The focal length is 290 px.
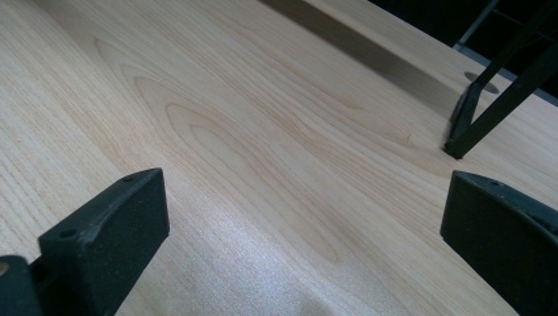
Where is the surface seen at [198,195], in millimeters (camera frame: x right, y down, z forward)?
(-57, 27, 201)

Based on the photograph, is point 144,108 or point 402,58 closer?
point 144,108

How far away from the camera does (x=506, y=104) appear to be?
0.27m

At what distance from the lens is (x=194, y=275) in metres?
0.16

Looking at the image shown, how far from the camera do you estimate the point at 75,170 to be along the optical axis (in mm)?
187

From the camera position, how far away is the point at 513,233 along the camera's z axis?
6.9cm

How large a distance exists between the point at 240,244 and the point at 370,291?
0.09 metres

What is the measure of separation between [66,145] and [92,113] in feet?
0.12

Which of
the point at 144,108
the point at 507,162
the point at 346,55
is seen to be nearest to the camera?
the point at 144,108

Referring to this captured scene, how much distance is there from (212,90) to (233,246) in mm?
167

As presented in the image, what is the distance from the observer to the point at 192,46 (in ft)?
1.08

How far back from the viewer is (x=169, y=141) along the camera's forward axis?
0.742 ft

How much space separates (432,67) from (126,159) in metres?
0.53

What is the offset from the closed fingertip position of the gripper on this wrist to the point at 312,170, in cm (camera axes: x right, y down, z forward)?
(2.1, 0.5, 13.9)

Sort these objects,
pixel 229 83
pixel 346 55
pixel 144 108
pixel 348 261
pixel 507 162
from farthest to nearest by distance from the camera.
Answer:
1. pixel 346 55
2. pixel 507 162
3. pixel 229 83
4. pixel 144 108
5. pixel 348 261

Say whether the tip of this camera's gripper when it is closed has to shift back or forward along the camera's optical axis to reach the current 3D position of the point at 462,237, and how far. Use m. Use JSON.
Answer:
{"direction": "back", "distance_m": 0.027}

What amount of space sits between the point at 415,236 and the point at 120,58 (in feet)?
1.03

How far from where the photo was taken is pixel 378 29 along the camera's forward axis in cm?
57.7

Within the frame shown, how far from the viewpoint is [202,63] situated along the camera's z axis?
1.022 ft

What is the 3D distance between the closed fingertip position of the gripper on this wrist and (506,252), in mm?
66

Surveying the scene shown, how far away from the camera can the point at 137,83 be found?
260mm

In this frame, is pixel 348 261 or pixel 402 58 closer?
pixel 348 261

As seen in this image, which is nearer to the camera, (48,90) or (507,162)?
(48,90)

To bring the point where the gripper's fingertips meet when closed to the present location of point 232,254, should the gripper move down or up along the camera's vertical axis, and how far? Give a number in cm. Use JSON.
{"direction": "down", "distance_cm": 5.4}

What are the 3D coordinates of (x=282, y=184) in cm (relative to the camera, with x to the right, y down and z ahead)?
(0.3, 2.2, 23.0)

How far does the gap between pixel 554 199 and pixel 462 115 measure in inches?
5.62

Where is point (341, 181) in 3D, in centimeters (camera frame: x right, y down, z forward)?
(5.6, 2.1, 25.3)
